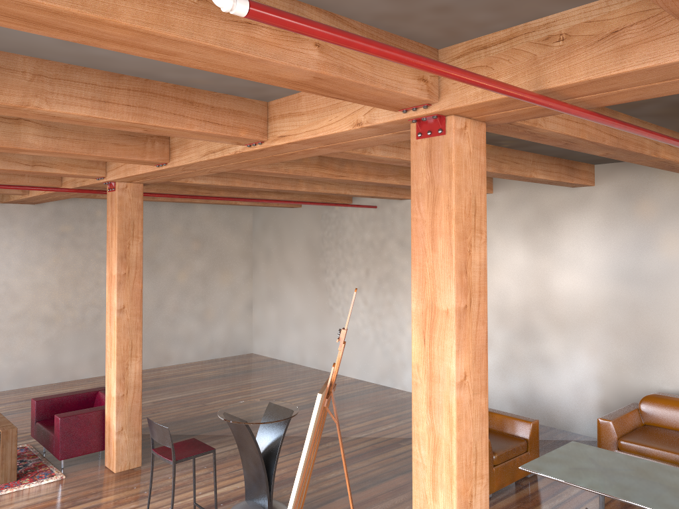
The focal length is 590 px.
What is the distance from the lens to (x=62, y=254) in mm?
10295

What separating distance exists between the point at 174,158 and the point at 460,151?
9.43 ft

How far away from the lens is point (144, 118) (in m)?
3.42

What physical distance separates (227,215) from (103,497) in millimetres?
7493

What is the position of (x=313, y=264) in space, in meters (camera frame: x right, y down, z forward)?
(-0.51, 0.71, 11.38)

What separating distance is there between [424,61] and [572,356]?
258 inches

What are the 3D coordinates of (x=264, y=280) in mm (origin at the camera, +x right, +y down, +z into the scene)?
(-1615, 1144, 12604)

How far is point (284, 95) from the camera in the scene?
12.5 feet

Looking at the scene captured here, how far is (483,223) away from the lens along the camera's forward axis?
10.3ft

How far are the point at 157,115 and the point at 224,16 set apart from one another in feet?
5.01

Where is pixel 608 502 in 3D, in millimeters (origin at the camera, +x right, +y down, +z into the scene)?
(2504, 2565, 5469)

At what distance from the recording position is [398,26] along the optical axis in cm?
260

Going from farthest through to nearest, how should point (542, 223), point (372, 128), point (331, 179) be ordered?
1. point (542, 223)
2. point (331, 179)
3. point (372, 128)

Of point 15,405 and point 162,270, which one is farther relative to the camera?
point 162,270

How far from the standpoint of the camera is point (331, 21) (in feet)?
8.02

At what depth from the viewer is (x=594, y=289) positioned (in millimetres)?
7304

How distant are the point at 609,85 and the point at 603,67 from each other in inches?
6.1

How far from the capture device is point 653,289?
6794 mm

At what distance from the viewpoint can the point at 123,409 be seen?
6.25m

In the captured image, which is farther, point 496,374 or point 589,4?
point 496,374

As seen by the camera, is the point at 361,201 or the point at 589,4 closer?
the point at 589,4

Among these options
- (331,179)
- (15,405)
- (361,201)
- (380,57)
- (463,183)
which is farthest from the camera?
(361,201)

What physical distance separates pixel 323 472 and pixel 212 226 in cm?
707
